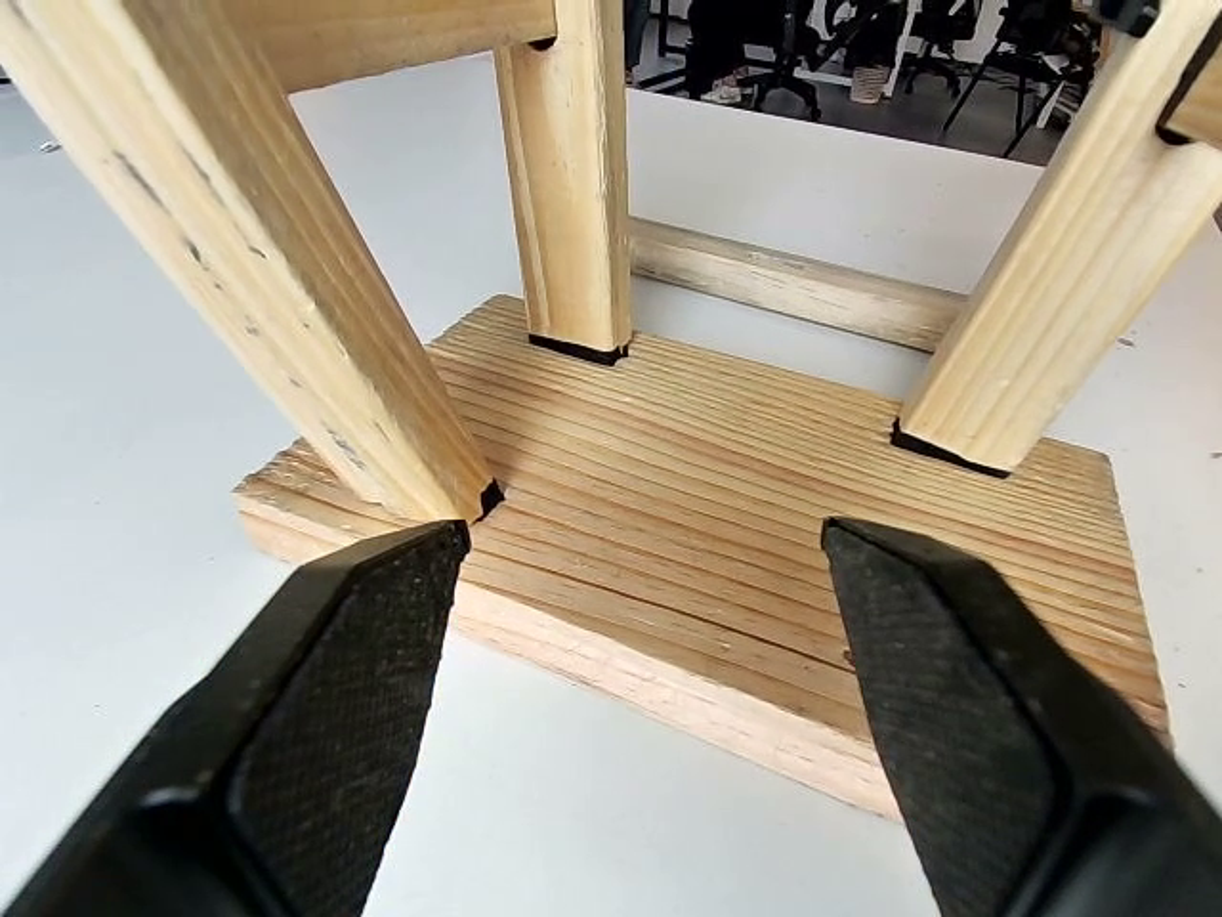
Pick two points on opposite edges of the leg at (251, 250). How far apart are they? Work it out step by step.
Real size: about 3.5 cm
Edges: (191, 300), (330, 187)
Size in pixels = sqrt((330 - 191)^2 + (300 - 187)^2) = 179 px
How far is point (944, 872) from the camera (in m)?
0.07
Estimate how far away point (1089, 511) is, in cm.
18.3
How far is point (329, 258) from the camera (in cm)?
11.2
